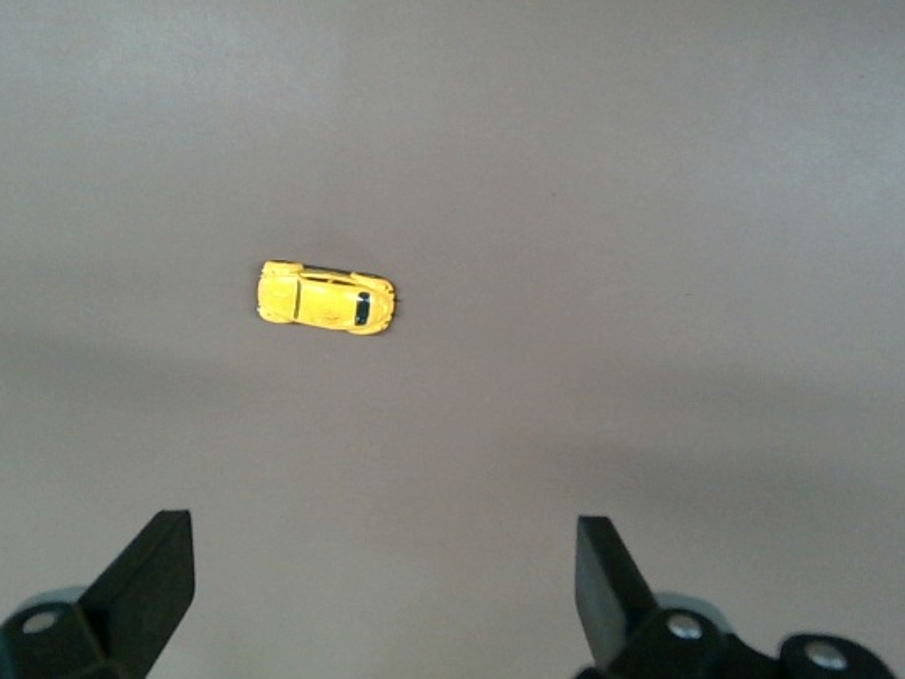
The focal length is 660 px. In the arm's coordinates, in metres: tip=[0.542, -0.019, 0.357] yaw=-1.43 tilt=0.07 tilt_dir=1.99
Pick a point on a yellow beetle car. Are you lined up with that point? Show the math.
Yellow beetle car: pixel (296, 293)
Going straight down, the gripper lands at: (447, 304)
Gap right in the picture ~ -0.112 m
Gap up in the picture ~ 0.014 m
Picture right, in the arm's axes = (cos(yaw), sin(yaw)) = (cos(-1.43), sin(-1.43)) = (0.140, -0.990)
Picture up, in the arm's axes = (-sin(yaw), cos(yaw)) = (0.990, 0.140)
Move = gap right * picture right + gap up * picture up = -0.112 * (0.140, -0.990) + 0.014 * (0.990, 0.140) = (-0.002, 0.113) m
Goal = tip + move = (0.542, -0.019) + (-0.002, 0.113) = (0.540, 0.094) m
Distance to move = sqrt((-0.002)**2 + 0.113**2) = 0.113 m
Lined up (within 0.02 m)? 0.113 >= 0.02, so no
